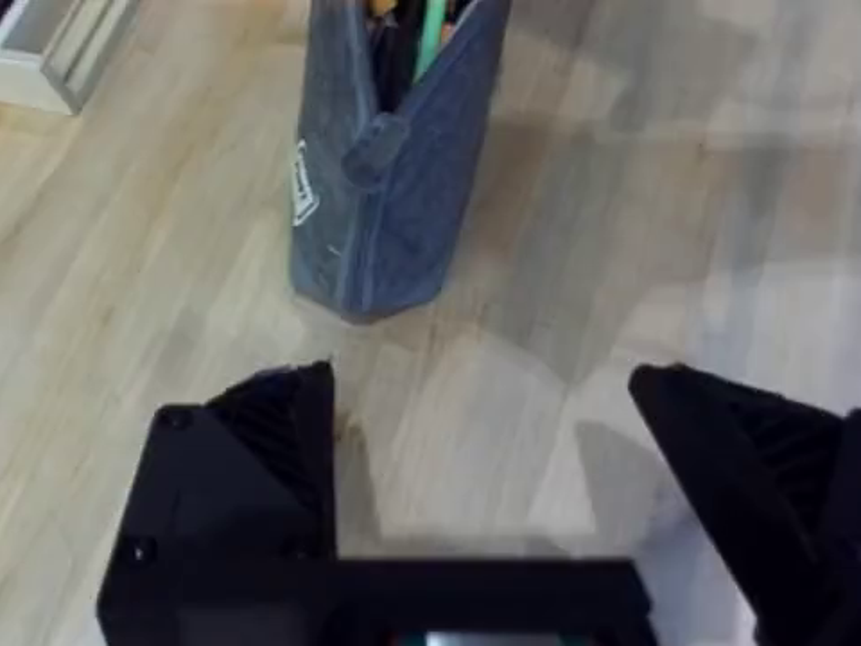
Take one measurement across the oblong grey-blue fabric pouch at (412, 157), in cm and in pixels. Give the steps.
True span ≈ 8.7 cm
Edge pixels: (296, 145), (476, 165)
Apparent span = √((476 - 296)² + (165 - 145)²) = 181 px
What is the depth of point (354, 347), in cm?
32.6
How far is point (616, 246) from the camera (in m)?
0.324
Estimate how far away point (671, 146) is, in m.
0.339
